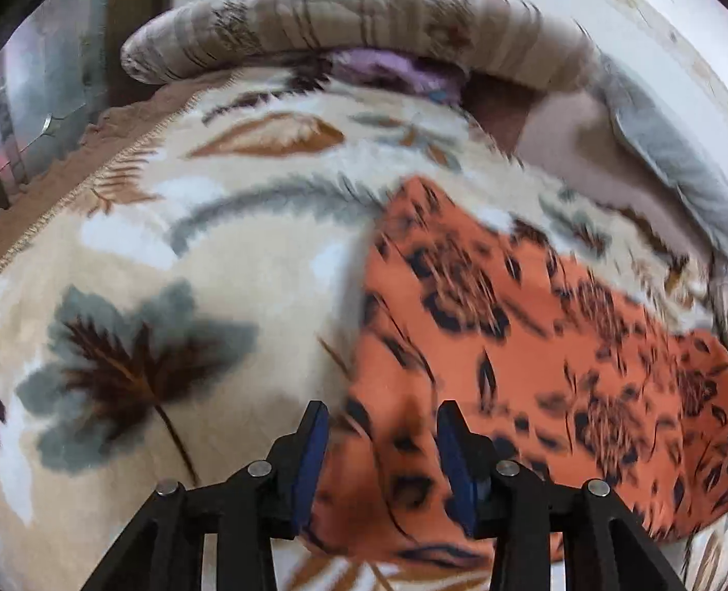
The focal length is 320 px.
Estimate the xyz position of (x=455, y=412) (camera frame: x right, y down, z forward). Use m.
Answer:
(0.032, 0.041, 0.102)

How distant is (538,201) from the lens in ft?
1.260

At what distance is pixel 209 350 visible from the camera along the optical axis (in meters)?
0.153

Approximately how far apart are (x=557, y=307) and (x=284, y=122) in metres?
0.333

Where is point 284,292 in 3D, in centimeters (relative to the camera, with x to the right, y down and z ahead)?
(-4.9, -0.2, 19.0)

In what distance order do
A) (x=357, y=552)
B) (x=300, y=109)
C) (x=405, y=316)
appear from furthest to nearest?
(x=300, y=109), (x=405, y=316), (x=357, y=552)

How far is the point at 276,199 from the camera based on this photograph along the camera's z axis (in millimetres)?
243

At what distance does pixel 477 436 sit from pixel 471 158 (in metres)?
0.398

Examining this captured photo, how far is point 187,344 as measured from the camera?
15.1cm

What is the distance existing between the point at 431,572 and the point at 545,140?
59.3cm

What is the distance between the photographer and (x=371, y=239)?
24.0 cm

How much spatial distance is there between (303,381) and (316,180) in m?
0.183

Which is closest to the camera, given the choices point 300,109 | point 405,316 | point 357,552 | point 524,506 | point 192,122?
point 524,506

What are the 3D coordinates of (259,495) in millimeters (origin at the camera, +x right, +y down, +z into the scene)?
(-27, 48, 64)

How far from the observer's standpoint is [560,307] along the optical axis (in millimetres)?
220

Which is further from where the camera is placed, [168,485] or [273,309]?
[273,309]

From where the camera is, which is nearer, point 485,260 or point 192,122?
point 485,260

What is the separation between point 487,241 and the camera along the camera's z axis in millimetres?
231

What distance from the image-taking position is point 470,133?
0.427m

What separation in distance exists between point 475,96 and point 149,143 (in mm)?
507

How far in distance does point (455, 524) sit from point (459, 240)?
17.9 cm

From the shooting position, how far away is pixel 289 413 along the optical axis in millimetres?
146

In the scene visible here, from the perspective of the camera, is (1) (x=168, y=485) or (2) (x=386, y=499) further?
(2) (x=386, y=499)
